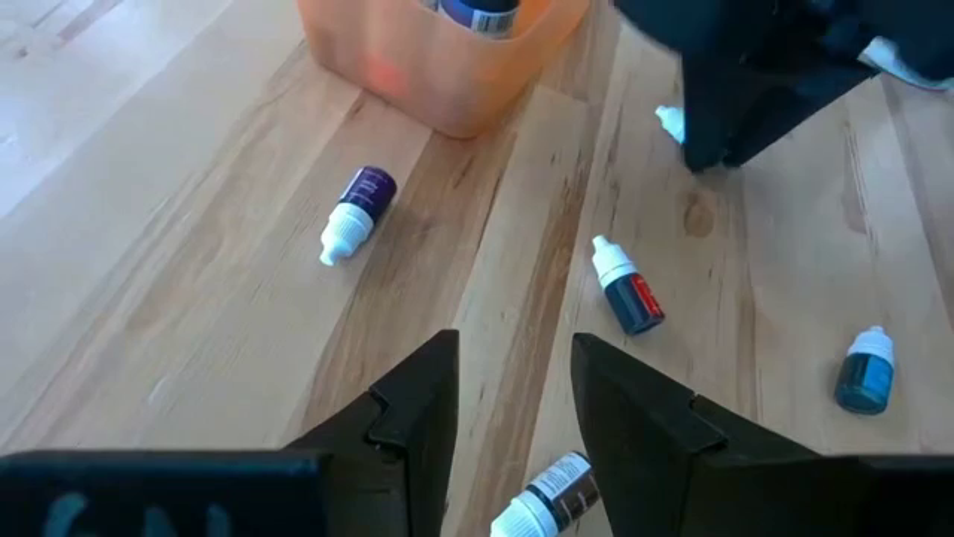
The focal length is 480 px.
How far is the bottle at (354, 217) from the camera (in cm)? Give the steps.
Physical size ≈ 1.7 cm
Edges: (336, 206), (371, 228)
Apparent size = √((371 - 336)² + (228 - 206)²) = 41 px
Distance = focal length · physical size / apparent size = 480 · 1.7 / 41 = 19.9 cm
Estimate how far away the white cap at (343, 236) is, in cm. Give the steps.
Physical size ≈ 2.7 cm
Edges: (329, 265), (358, 207)
Apparent size = √((358 - 329)² + (265 - 207)²) = 65 px
Distance = focal length · physical size / apparent size = 480 · 2.7 / 65 = 19.9 cm
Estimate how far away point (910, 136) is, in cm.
35.9
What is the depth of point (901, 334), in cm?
25.8
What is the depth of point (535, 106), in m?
0.28
